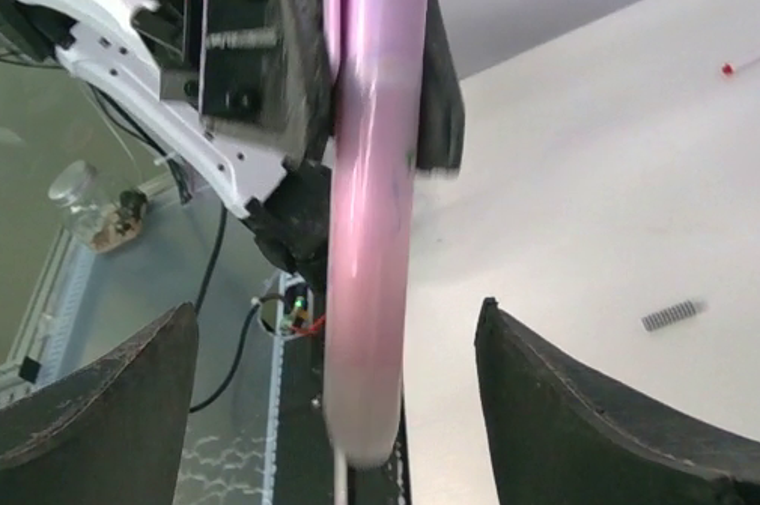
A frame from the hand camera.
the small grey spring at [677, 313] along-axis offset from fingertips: 0.172 meters.
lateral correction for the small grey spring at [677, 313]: Right by 0.242 meters.
